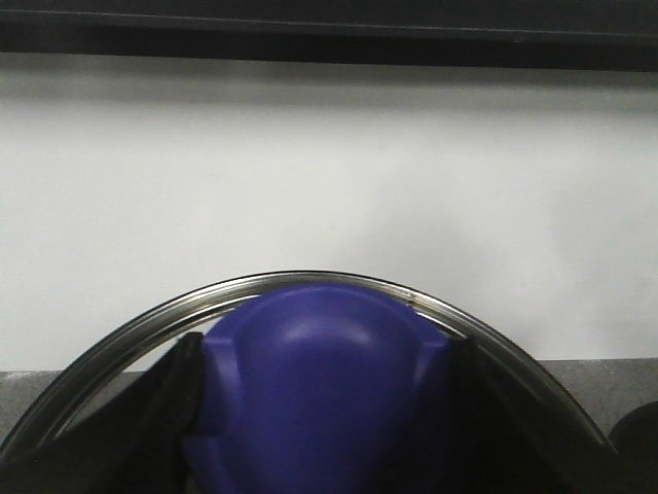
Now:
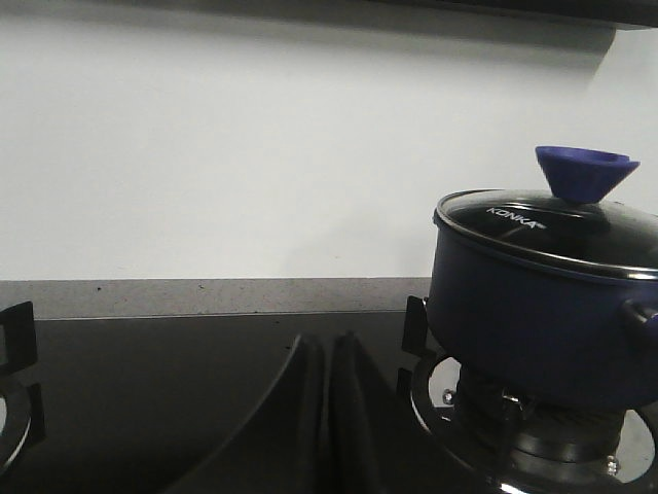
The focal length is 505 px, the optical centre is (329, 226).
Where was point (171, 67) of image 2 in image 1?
[239, 150]
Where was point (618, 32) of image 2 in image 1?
out of view
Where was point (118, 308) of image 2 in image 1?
hidden
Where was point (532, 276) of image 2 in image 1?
out of view
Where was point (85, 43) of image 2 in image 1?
[134, 129]
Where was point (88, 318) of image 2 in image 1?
hidden
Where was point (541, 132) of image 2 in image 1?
out of view
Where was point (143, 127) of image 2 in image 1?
[208, 217]
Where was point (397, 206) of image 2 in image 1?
[514, 290]
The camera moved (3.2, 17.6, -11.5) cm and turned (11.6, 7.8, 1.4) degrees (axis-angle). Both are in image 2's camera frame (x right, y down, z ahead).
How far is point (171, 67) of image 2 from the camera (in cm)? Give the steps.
Same point in image 1: (239, 150)
Lens distortion: small
Corrected for the turn = (239, 150) rotated by (-11.6, -7.8, -1.4) degrees = (166, 255)
Disparity in y = 255 − 67 = 188 px
Pixels from centre = 255 − 226 = 29 px
Depth = (focal length × move down − pixels from centre × move ahead) / disparity = (505 × 17.6 − 29 × (-11.5)) / 188 = (8888 − (-333.5)) / 188 = 9221.5 / 188 = 49.1 cm
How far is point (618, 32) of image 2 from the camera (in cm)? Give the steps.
Same point in image 1: out of view, so can't triangulate
Depth ≈ 57.9 cm
